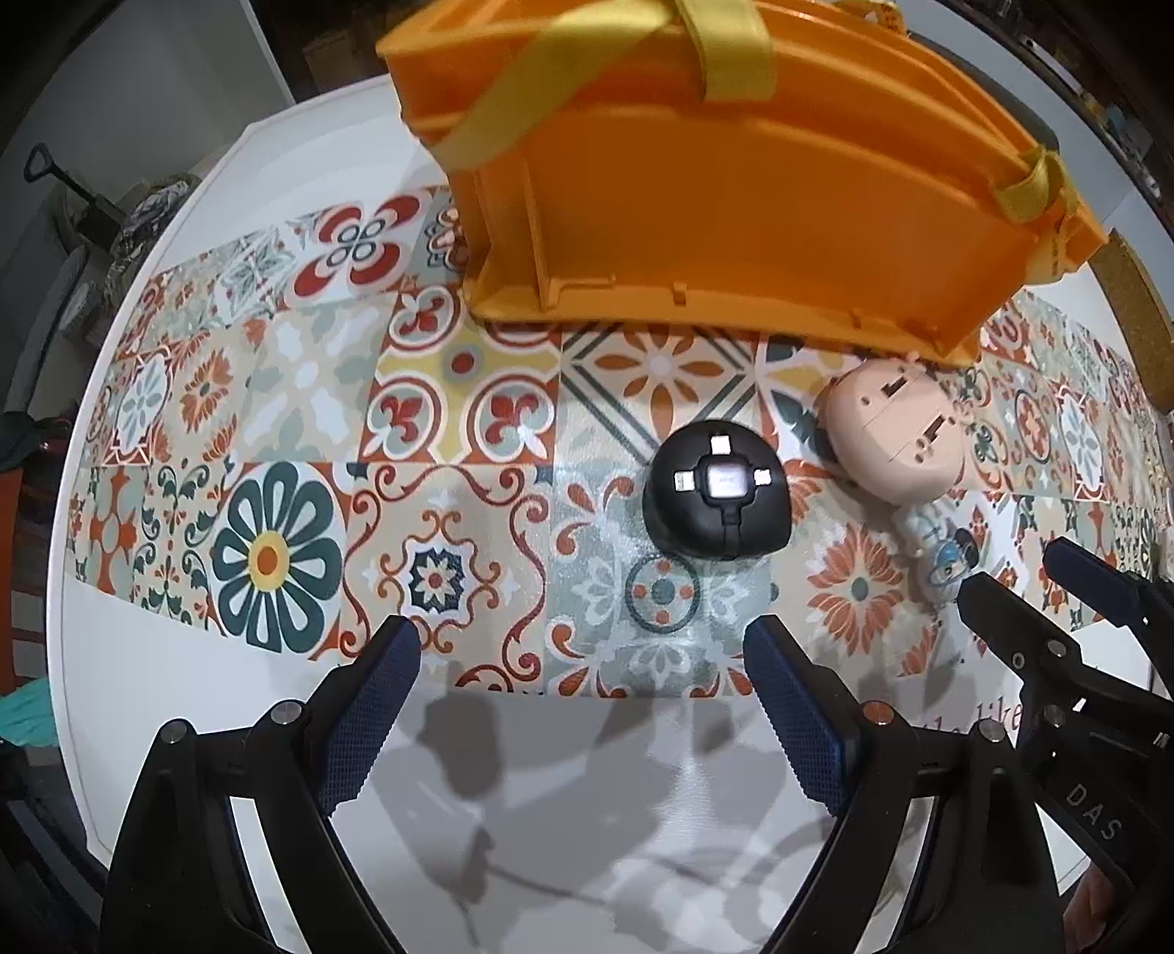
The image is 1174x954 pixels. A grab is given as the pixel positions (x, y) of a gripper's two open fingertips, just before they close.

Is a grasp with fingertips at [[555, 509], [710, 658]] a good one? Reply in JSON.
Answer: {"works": false, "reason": "misses"}

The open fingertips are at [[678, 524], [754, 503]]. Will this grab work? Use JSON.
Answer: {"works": false, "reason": "too_narrow"}

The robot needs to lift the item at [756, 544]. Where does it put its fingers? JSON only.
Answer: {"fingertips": [[644, 430], [786, 576]]}

